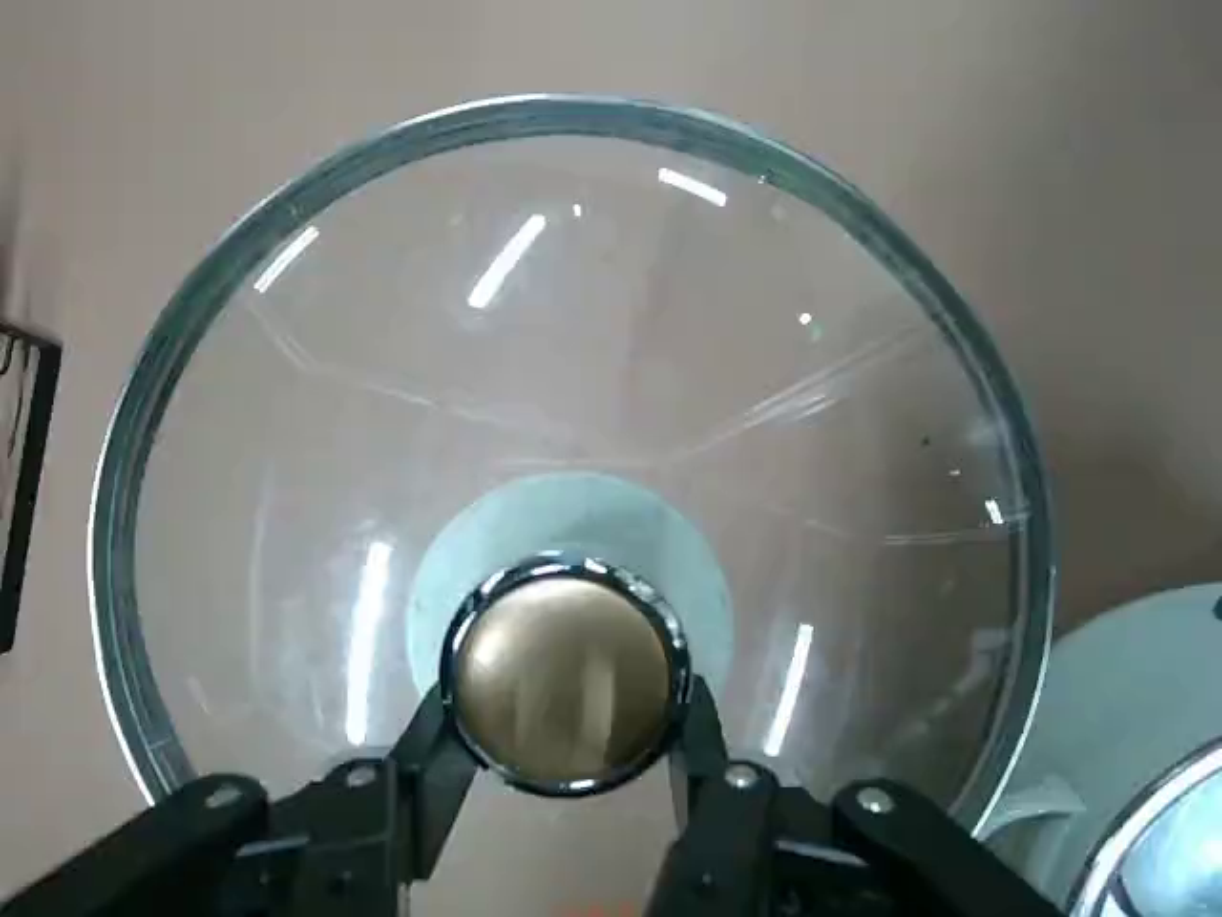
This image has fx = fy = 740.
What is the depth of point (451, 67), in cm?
41.0
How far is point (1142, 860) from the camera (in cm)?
30.4
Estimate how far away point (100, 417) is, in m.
0.49
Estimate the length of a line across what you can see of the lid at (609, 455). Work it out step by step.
Actual size ≈ 21.2 cm
Edge pixels: (107, 439), (1040, 470)
Size in pixels = sqrt((1040 - 107)^2 + (470 - 439)^2) = 934 px
